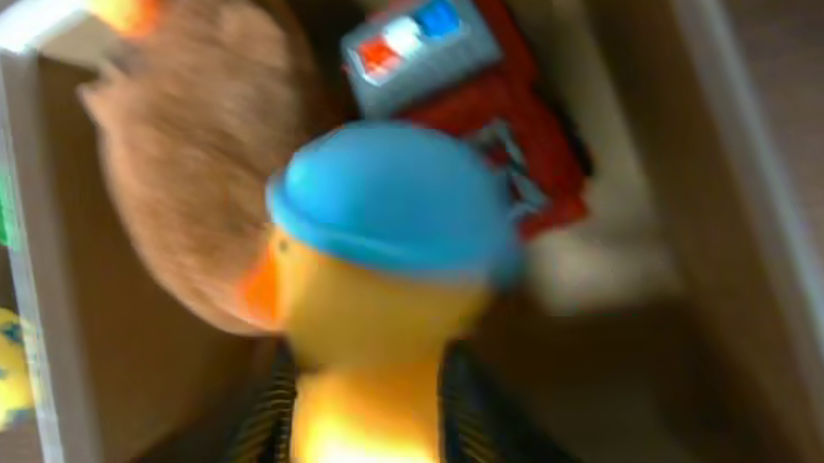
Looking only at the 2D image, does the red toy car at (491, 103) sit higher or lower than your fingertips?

In the 2D image, the red toy car at (491, 103) appears higher than the fingertips.

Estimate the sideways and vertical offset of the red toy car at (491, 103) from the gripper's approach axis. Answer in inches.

You'd move 1.3 inches right and 1.7 inches up.

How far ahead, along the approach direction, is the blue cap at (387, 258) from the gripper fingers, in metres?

0.007 metres in the pointing direction.

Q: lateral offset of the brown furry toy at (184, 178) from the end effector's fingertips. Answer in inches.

Close to 1.8 inches left.

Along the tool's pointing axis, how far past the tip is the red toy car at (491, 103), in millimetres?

51 millimetres more.

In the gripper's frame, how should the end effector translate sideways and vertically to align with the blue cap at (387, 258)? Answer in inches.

It's 0.2 inches right and 0.9 inches up.

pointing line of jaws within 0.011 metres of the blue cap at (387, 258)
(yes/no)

no

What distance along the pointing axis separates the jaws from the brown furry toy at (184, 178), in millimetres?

Approximately 43 millimetres.

